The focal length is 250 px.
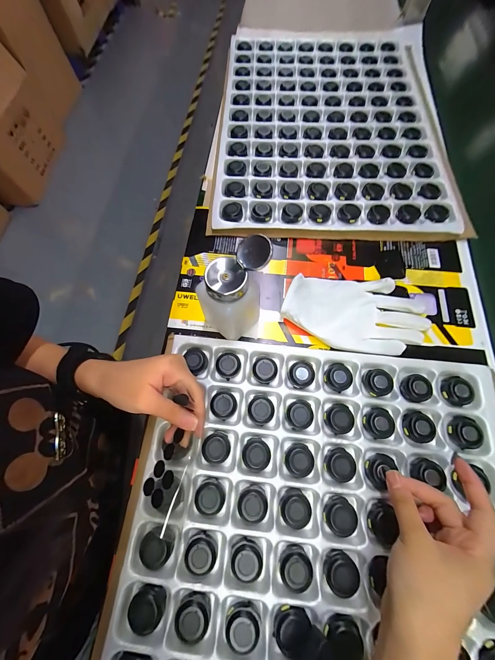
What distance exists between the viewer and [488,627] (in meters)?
0.207

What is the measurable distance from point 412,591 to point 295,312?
0.246 meters

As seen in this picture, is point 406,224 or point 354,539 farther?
point 406,224

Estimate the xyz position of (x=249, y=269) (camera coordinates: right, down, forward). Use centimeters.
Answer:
(0.2, -5.5, 22.7)

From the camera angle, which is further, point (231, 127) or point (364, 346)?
point (231, 127)

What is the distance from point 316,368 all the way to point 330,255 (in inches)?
6.52

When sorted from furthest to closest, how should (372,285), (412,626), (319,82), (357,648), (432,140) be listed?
(319,82)
(432,140)
(372,285)
(357,648)
(412,626)

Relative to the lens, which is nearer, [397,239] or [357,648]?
[357,648]

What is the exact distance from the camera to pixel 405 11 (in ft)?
1.741

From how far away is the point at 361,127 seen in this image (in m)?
0.427

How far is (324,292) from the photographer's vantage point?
1.037 ft

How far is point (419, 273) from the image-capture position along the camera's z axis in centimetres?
34.0

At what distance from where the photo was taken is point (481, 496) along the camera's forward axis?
19.3 cm

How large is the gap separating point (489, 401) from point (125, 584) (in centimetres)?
39.5

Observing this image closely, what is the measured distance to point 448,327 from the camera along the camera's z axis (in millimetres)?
312

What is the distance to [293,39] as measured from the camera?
0.527 m

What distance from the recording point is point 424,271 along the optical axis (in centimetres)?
34.0

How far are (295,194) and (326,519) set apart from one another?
407mm

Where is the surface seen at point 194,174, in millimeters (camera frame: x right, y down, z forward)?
(-296, -862, 1388)

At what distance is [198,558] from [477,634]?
0.774 feet

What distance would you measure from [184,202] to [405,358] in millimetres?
1377

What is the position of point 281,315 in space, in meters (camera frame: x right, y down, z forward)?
(0.043, -0.018, 0.320)

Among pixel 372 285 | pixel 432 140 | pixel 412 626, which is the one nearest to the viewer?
pixel 412 626
